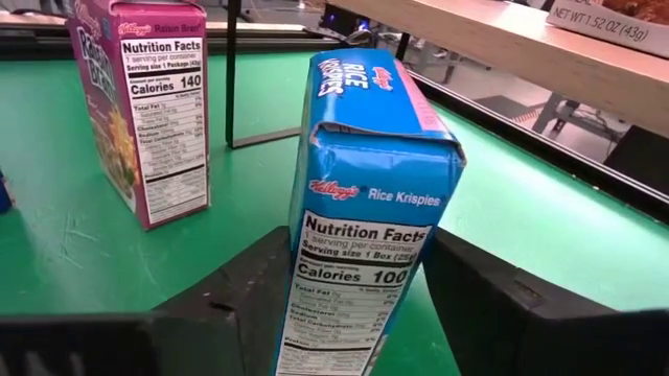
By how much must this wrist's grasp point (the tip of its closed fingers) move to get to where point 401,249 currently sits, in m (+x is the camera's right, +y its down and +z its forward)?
(0.008, -0.002, -0.021)

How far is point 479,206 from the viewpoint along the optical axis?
0.292 m

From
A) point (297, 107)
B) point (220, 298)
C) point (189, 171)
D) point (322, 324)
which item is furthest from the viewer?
point (297, 107)

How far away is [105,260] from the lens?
7.06 inches

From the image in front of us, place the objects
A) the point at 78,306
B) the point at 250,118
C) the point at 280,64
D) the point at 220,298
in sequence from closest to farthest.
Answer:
the point at 220,298 → the point at 78,306 → the point at 250,118 → the point at 280,64

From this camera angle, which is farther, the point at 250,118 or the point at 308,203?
the point at 250,118

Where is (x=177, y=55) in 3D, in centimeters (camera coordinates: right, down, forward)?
(-7.2, -6.1, 15.8)

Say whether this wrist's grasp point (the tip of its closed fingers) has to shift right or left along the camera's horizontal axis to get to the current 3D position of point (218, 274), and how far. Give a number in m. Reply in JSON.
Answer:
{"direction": "left", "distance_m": 0.034}

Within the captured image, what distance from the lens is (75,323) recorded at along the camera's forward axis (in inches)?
1.38

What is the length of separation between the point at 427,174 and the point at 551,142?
0.416 m

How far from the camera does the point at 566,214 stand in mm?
307

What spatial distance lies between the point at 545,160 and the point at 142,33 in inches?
16.60

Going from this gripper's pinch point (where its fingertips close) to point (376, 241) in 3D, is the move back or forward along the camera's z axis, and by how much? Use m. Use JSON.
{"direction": "back", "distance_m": 0.023}

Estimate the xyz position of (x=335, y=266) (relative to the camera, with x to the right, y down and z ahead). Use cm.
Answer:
(0.1, 2.2, 9.1)

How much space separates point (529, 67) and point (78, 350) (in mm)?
124

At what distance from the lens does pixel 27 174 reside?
220 mm

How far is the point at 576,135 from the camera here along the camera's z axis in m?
2.690

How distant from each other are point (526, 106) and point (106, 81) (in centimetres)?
374.6

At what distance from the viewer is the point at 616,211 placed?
1.078 ft

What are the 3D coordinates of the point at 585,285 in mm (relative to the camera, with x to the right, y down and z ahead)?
(178, 70, 234)

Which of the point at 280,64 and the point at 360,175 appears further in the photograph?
the point at 280,64

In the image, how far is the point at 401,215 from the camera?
0.269 feet

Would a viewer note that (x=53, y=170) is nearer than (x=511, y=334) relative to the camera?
No

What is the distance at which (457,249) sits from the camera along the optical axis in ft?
0.285

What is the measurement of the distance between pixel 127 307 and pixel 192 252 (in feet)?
0.142

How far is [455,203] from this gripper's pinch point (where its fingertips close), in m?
0.203

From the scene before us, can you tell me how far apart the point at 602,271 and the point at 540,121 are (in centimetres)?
277.7
